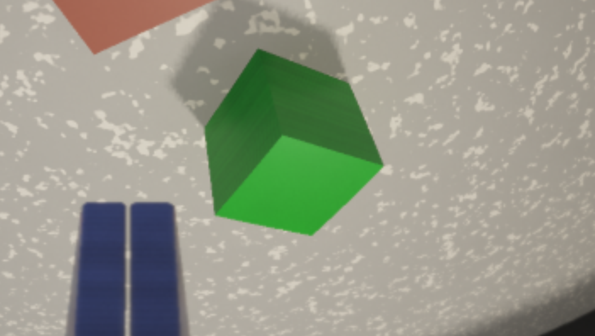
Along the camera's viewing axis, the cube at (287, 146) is 6.6 inches out.
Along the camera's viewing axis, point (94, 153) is 8.4 inches out.
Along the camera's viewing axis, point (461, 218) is 12.8 inches out.
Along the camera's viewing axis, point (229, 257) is 11.8 inches out.
